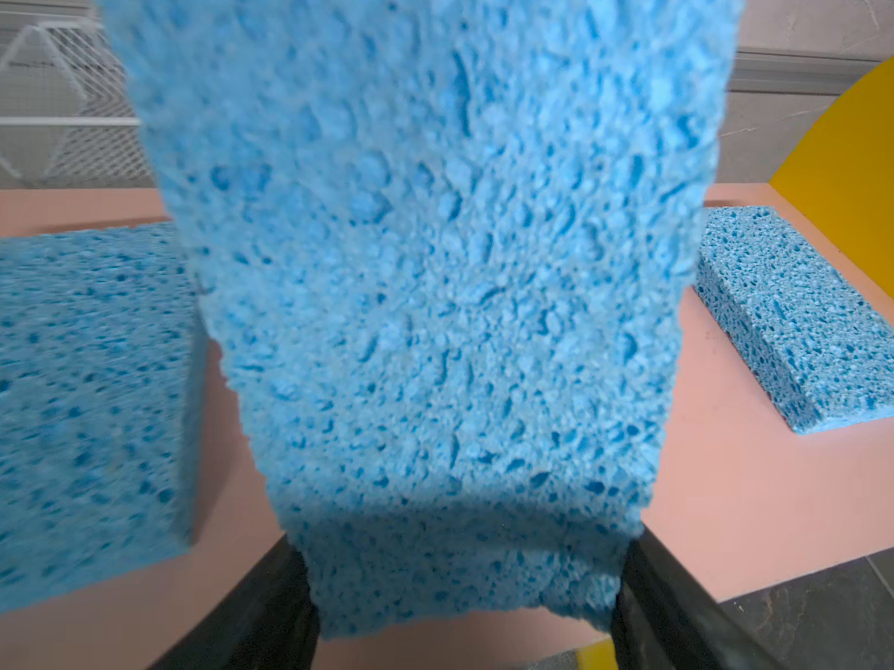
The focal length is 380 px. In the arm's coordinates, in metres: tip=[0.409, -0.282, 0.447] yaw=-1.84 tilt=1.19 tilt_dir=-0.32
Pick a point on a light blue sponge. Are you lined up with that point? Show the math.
Light blue sponge: at (429, 253)
Where the gripper would land if it went straight down: (463, 531)
Offset right in the image ≈ -0.013 m
Offset up in the image ≈ 0.017 m
Image right, in the arm's axes = (cos(yaw), sin(yaw)) = (cos(-1.84), sin(-1.84)) = (-0.266, -0.964)
Image up, in the arm's axes = (-sin(yaw), cos(yaw)) = (0.964, -0.266)
Move = offset right × image right + offset up × image up = -0.013 × (-0.266, -0.964) + 0.017 × (0.964, -0.266) = (0.020, 0.008) m
Target = tip + move = (0.409, -0.282) + (0.020, 0.008) = (0.429, -0.274) m
Distance to move = √(0.020² + 0.008²) = 0.022 m
Lined up (within 0.02 m)? 0.022 ≥ 0.02, so no
